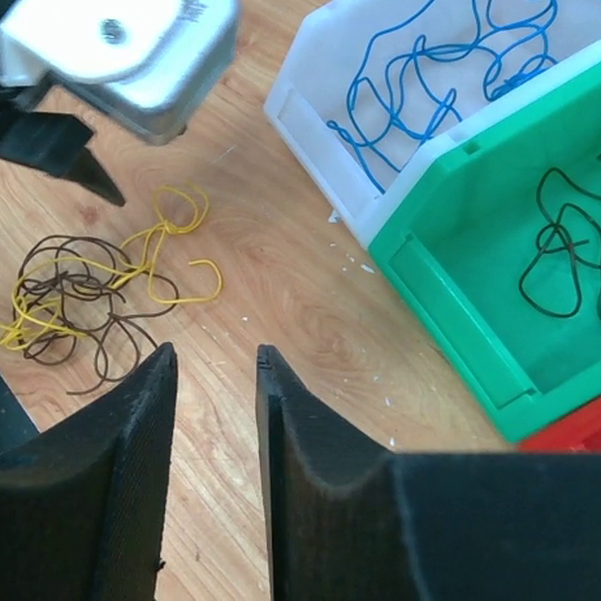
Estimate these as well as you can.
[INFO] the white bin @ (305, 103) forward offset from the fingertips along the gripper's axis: 22 cm
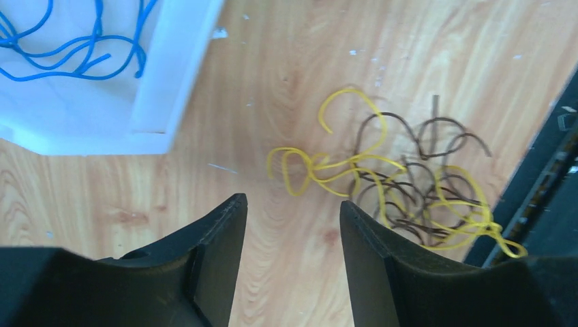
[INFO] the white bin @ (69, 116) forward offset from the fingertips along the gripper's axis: 3 cm
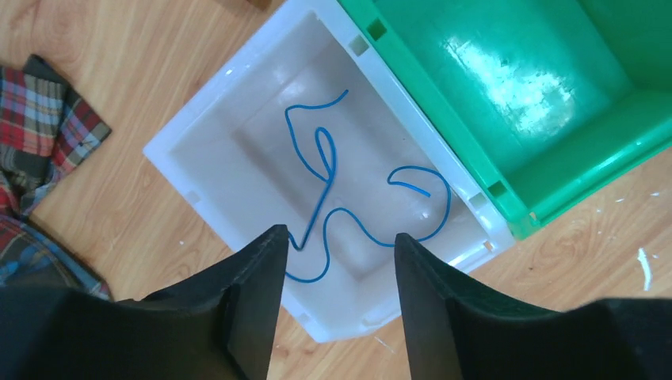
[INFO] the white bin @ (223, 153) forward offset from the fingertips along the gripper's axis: 7 cm
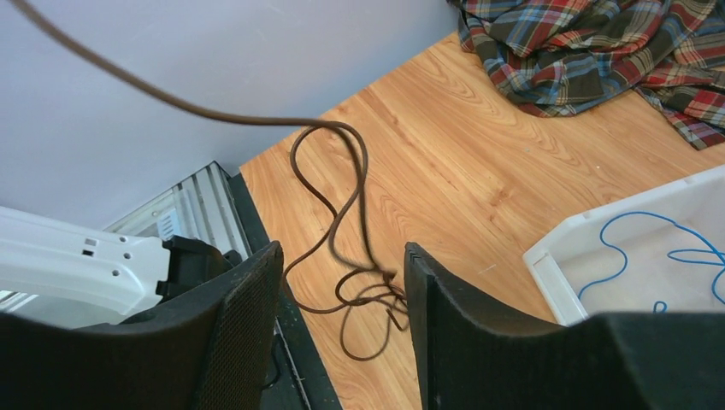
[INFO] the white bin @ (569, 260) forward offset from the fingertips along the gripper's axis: 12 cm
